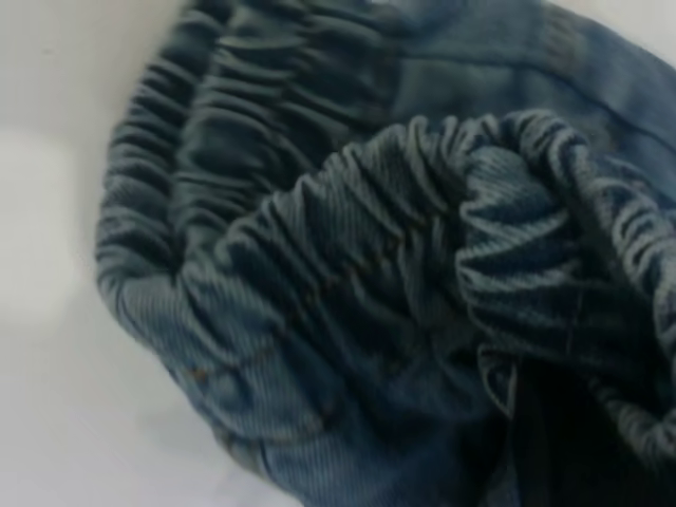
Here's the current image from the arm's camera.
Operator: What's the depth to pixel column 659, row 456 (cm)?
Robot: 9.7 centimetres
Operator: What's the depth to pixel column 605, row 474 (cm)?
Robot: 8.9 centimetres
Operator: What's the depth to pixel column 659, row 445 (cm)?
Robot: 9.8 centimetres
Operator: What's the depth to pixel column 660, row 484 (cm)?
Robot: 9.5 centimetres
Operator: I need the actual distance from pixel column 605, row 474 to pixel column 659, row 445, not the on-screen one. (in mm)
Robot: 14 millimetres
